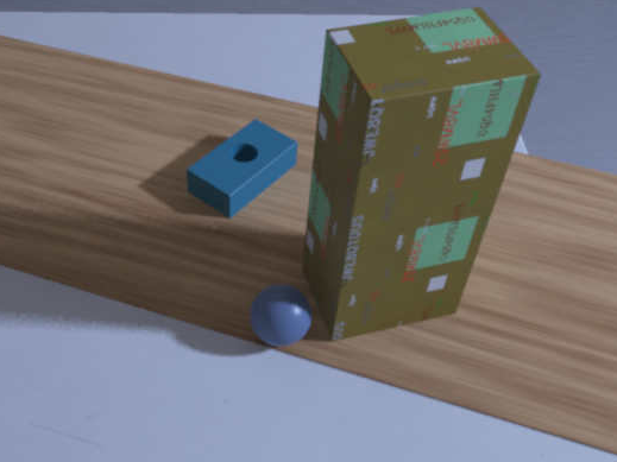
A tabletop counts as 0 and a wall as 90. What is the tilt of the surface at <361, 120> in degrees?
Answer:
Approximately 89 deg
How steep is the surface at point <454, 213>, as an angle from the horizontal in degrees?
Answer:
Approximately 90 deg
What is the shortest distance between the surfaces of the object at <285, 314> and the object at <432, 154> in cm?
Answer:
Approximately 1.2 cm
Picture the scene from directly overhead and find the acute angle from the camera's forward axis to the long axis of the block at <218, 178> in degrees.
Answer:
Approximately 33 deg
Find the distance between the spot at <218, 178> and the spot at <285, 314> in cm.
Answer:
Approximately 14.2 cm
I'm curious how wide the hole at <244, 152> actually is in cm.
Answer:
Approximately 2.2 cm
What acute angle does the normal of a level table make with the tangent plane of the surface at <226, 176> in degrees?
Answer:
Approximately 90 deg
